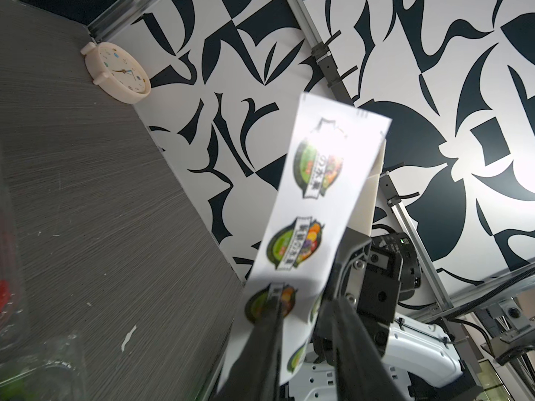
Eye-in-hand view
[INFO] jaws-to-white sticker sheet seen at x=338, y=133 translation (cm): right: 1.0, up: 6.4 and forward: 1.1
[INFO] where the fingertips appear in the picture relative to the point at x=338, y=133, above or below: below
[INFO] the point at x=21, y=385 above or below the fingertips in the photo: below
